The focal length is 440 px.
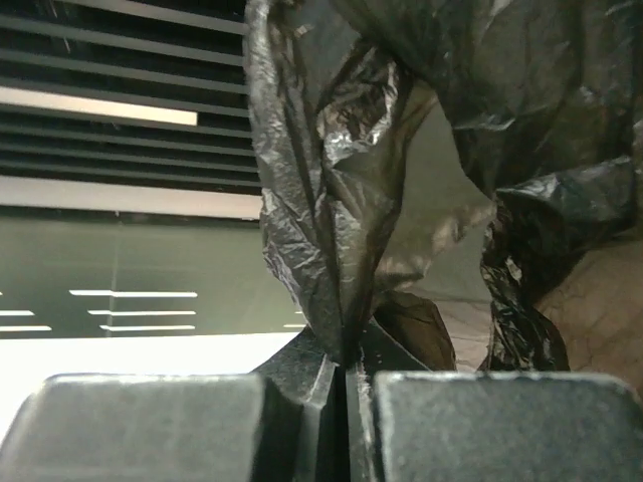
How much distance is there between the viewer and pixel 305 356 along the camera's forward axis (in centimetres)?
8.8

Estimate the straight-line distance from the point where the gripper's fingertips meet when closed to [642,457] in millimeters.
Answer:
122

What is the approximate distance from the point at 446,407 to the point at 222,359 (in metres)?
0.86

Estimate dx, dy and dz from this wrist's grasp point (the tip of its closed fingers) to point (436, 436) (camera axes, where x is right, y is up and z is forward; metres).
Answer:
(0.000, 0.006, -0.119)

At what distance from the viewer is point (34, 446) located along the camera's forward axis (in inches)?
1.25

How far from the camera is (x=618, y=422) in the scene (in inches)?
1.18

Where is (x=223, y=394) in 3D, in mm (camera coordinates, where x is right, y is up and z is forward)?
(-7, -12, 33)

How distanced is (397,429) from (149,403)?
0.02 metres

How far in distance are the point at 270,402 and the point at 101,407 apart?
13 mm

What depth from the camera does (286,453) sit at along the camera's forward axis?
4.2 centimetres

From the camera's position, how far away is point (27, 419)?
0.03m

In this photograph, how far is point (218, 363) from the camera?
83.2 cm

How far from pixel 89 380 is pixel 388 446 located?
0.078 feet

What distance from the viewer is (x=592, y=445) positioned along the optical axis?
0.03m

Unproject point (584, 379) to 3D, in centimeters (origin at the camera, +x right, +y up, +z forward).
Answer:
(2.0, -1.1, 3.2)

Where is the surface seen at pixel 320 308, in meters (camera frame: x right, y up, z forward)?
(0.000, -0.015, 0.097)

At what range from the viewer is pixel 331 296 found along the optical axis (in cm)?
9.6

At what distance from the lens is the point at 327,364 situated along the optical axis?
0.08 meters
